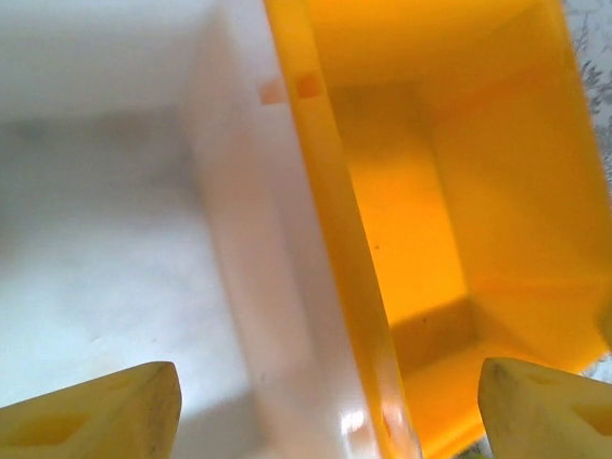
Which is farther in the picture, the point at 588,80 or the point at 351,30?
the point at 588,80

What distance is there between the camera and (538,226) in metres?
0.18

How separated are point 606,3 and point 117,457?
39.4 centimetres

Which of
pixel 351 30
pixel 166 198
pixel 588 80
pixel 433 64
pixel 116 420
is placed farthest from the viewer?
pixel 588 80

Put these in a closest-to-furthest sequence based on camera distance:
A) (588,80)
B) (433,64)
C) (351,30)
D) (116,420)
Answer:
(116,420) < (351,30) < (433,64) < (588,80)

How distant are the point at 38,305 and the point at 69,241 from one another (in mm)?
24

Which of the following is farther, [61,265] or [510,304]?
[510,304]

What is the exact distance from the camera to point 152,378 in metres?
0.08

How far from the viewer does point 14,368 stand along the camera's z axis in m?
0.14

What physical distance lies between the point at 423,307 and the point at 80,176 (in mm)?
161

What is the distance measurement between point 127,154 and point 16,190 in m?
0.04

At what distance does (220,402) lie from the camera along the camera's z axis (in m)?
0.17

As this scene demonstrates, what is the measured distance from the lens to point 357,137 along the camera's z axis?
0.656 feet

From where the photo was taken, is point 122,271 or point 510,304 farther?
point 510,304

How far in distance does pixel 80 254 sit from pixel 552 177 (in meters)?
0.18

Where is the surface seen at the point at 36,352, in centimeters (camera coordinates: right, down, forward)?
(-9.1, 4.1, 14.5)

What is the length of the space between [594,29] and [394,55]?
21.4 cm

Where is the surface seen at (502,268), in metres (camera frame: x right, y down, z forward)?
(0.095, 0.019, 0.200)

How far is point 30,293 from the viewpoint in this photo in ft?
0.48

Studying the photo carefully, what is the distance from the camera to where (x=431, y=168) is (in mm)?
217

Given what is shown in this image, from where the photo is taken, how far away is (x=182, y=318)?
16.5 cm

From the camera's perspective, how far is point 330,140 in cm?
11.0

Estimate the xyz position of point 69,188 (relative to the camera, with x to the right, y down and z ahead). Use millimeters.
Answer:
(-84, -15, 153)
